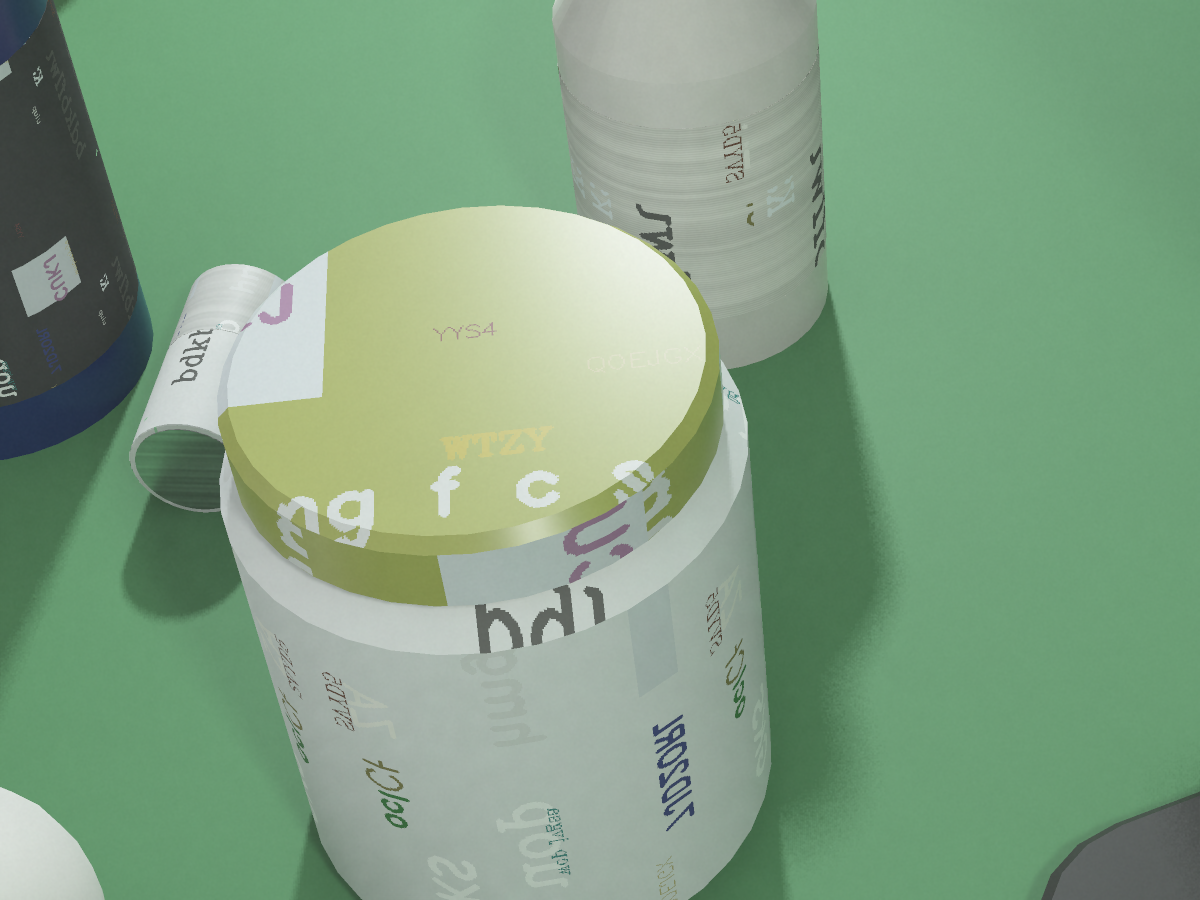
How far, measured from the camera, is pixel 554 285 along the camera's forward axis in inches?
14.87

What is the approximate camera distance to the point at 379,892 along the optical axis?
410 millimetres

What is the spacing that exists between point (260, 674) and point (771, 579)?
0.334 ft

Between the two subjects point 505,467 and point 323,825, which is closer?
point 505,467

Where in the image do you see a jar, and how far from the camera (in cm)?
[503,559], 34.3 cm

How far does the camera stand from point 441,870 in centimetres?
39.3

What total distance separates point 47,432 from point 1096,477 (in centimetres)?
22.2

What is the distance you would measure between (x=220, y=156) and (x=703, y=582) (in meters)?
0.262

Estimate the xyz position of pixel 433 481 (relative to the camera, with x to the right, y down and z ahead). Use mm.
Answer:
(-24, 5, 349)

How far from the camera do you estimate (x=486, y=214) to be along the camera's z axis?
1.286 feet

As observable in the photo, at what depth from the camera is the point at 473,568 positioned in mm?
343

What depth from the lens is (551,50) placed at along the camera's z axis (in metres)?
0.604

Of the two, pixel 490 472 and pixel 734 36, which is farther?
pixel 734 36

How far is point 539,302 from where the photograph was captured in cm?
37.5

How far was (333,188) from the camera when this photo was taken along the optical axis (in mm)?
573

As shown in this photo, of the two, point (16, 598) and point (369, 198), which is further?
point (369, 198)

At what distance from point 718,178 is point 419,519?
15.6 centimetres

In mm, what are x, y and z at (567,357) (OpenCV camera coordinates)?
(-5, -14, 366)
